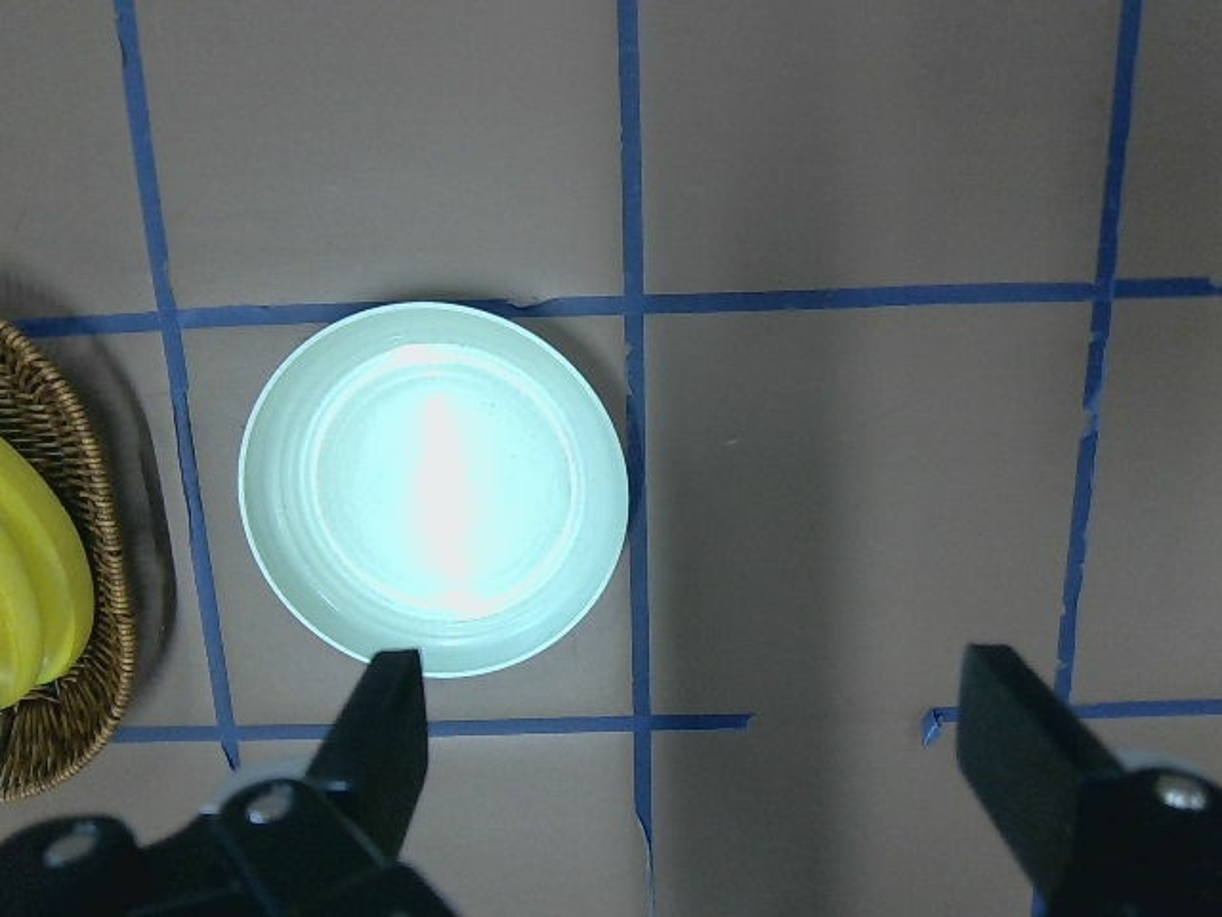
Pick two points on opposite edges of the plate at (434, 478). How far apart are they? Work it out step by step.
True size: about 19.6 cm
Opposite edges: (243, 444), (623, 531)
Apparent size = sqrt((623 - 243)^2 + (531 - 444)^2) = 390 px
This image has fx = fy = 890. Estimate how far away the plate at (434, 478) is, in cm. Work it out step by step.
Distance from the camera = focal length * true size / apparent size = 890 * 19.6 / 390 = 44.7 cm
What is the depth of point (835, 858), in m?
0.53
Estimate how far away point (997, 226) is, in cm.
44.5
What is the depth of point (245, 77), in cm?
42.9
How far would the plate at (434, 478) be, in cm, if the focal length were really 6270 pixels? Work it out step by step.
Distance from the camera = focal length * true size / apparent size = 6270 * 19.6 / 390 = 315.1 cm
